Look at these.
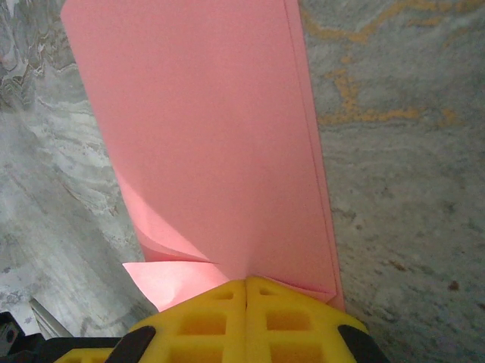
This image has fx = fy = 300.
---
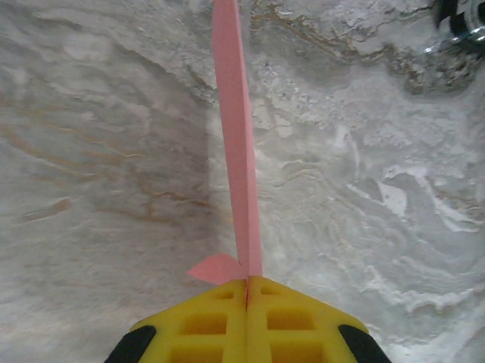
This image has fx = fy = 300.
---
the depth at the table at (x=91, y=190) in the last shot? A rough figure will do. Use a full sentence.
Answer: Looking through the camera, the table at (x=91, y=190) in the last shot is about 17 cm away.
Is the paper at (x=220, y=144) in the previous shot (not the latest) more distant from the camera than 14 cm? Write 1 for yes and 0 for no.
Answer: 0
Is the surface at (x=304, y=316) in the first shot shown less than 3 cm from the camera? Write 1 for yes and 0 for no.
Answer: 0
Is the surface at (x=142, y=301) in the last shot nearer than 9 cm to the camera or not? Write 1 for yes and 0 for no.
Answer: 0
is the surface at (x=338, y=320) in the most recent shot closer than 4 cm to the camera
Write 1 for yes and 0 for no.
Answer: 0
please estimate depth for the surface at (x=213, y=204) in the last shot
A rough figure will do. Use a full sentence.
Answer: The surface at (x=213, y=204) in the last shot appears at a camera distance of 19 cm.
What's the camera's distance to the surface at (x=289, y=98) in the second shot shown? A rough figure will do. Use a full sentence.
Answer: From the lens, the surface at (x=289, y=98) in the second shot shown is about 20 cm away.
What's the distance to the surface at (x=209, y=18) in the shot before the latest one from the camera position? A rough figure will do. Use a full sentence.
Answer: The distance from the camera to the surface at (x=209, y=18) in the shot before the latest one is 7 cm.
